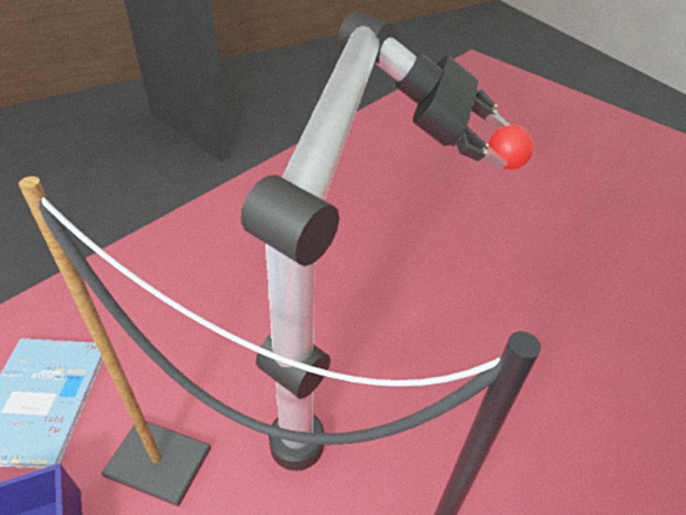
Query: Find the distance between the surface at (344, 207) and the book at (32, 406). I need it in cm. Round it. Format: JSON
Result: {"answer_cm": 60}
Query: Am I right that the surface at (344, 207) is closer to the camera than the surface at (342, 64), or not? Format: JSON
Result: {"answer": false}
Query: Which is the more faraway one, the book at (32, 406) or the surface at (73, 498)? Format: JSON
Result: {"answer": "book at (32, 406)"}
Query: is the surface at (516, 443) closer than 50 cm to the camera
Format: JSON
Result: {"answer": false}
Query: How far off is the surface at (516, 443) from the surface at (73, 498)? I need it in cm. Round it. Format: JSON
Result: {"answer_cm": 54}
Query: At what distance from the camera does the surface at (433, 132) appear? I need it in cm. Round it. Format: JSON
Result: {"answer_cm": 76}
Query: In this picture, how far from the camera is the surface at (44, 496)? I need it in cm. Round it. Format: JSON
Result: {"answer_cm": 62}
